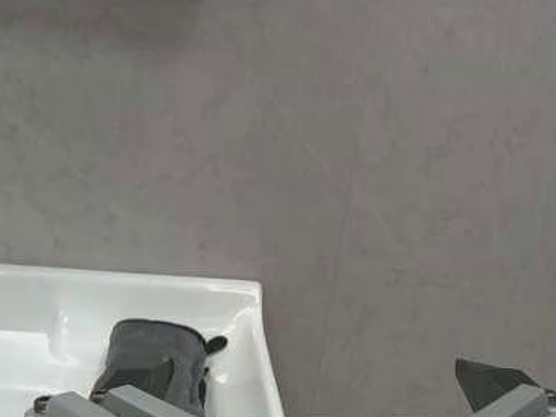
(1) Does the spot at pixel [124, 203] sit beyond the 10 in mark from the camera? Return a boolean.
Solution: true
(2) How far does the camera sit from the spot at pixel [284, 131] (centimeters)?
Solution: 65.2 cm
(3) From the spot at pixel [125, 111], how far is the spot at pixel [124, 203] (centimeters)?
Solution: 9.8 cm
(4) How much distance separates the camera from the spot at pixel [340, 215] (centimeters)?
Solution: 68.9 cm
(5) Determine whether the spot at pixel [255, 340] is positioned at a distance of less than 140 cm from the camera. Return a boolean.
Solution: true
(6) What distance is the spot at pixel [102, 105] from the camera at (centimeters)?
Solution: 61.7 cm
